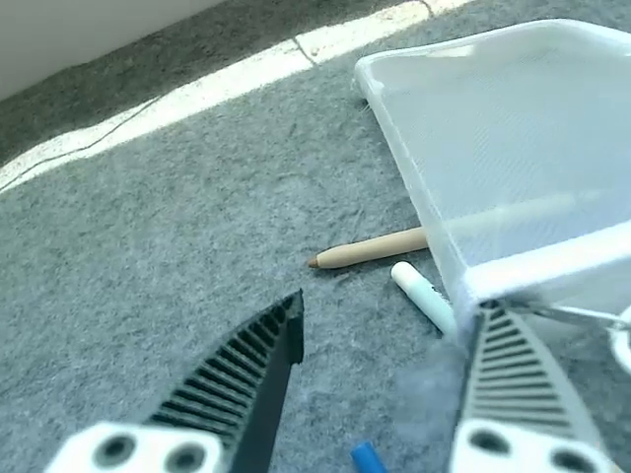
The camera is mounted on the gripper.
Q: The spot at pixel (129, 336) or the spot at pixel (296, 60): which one is farther away from the camera?
A: Between the spot at pixel (129, 336) and the spot at pixel (296, 60), the one lying at greater depth is the spot at pixel (296, 60).
Q: The pencil seen at (370, 252) or the spot at pixel (319, 438): which one is farther away from the camera?
A: Between the pencil seen at (370, 252) and the spot at pixel (319, 438), the one lying at greater depth is the pencil seen at (370, 252).
Q: The spot at pixel (260, 219) or the spot at pixel (361, 248): which one is farther away from the camera?
A: Between the spot at pixel (260, 219) and the spot at pixel (361, 248), the one lying at greater depth is the spot at pixel (260, 219).
Q: The spot at pixel (259, 325) or the spot at pixel (72, 266): which one is farther away from the camera?
A: Between the spot at pixel (259, 325) and the spot at pixel (72, 266), the one lying at greater depth is the spot at pixel (72, 266).
Q: need distance the spot at pixel (72, 266) to the pencil seen at (370, 252)
A: The 3D distance between the spot at pixel (72, 266) and the pencil seen at (370, 252) comes to 19.3 centimeters.
Q: How far is the spot at pixel (259, 325) located from the spot at pixel (129, 336)?
A: The direct distance between the spot at pixel (259, 325) and the spot at pixel (129, 336) works out to 16.1 centimeters.
